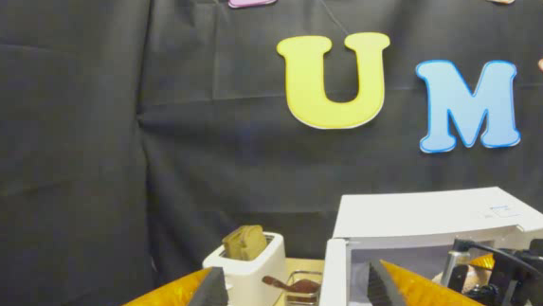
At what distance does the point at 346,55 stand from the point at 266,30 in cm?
27.0

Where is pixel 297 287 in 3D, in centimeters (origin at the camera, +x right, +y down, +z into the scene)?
(4.9, 32.9, 59.0)

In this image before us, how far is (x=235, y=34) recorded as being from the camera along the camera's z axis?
2.999 ft

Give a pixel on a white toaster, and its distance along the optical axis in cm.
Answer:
(248, 272), 56.5 cm

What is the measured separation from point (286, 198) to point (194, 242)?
0.395m

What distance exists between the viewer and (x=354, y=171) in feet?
2.874

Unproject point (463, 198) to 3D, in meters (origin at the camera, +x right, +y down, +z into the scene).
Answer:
(0.446, 0.130, 0.600)

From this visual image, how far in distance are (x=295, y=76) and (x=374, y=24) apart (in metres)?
0.320

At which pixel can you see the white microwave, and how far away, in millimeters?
(447, 225), 477 millimeters

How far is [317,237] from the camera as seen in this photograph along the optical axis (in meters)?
0.917

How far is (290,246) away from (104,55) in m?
0.905

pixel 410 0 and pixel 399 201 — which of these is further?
pixel 410 0

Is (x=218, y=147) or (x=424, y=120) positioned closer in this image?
(x=424, y=120)

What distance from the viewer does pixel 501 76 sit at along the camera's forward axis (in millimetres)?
721

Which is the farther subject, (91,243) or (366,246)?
(91,243)

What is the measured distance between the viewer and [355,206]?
0.656 metres

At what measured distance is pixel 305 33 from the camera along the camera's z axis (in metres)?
0.871

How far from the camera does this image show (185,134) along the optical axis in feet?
3.170

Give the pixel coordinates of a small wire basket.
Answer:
[303, 297]

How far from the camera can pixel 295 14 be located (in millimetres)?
874
